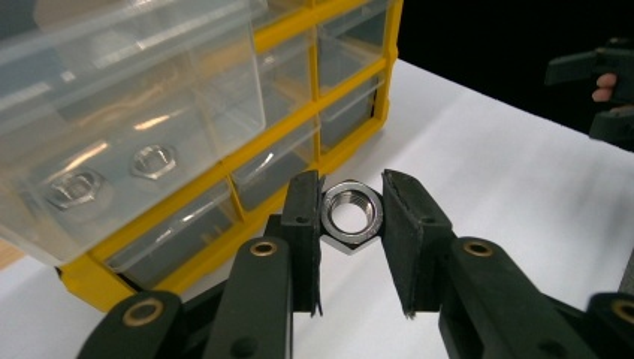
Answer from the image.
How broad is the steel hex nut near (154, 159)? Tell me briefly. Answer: 17 mm
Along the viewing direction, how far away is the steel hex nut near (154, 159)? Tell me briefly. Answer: 138 mm or so.
